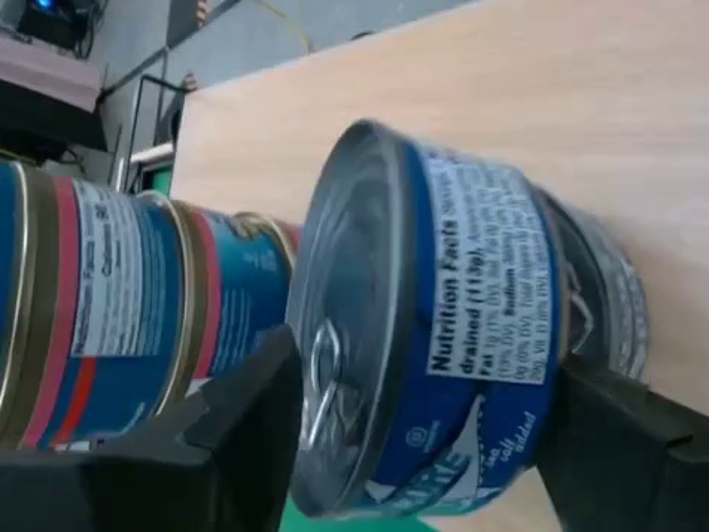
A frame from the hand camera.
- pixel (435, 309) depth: 3.0 in
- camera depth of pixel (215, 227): 6.5 in
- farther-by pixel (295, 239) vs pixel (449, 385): 4.3 in
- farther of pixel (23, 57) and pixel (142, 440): pixel (23, 57)
